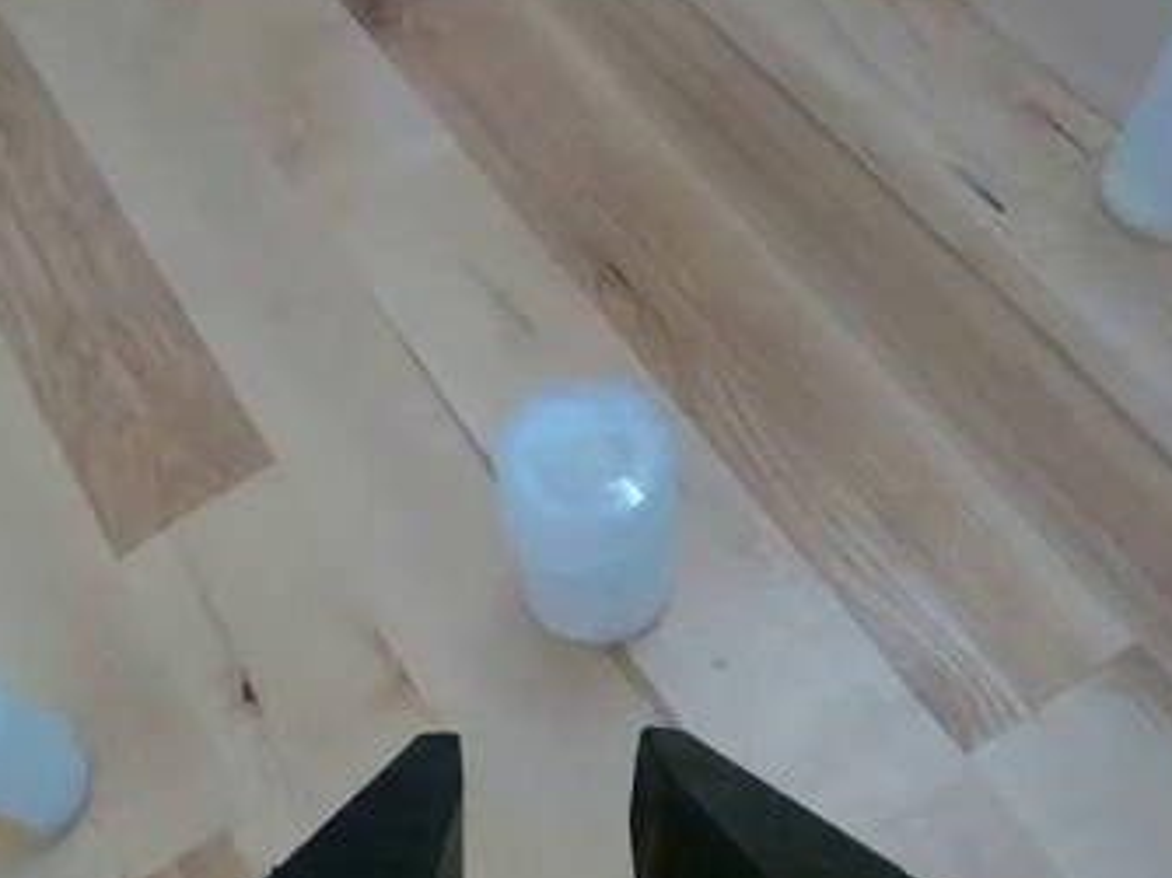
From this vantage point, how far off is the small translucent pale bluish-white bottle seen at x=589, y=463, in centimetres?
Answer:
20.4 cm or so.
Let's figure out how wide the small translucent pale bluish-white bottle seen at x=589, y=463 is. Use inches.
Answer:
It's about 1.3 in across.
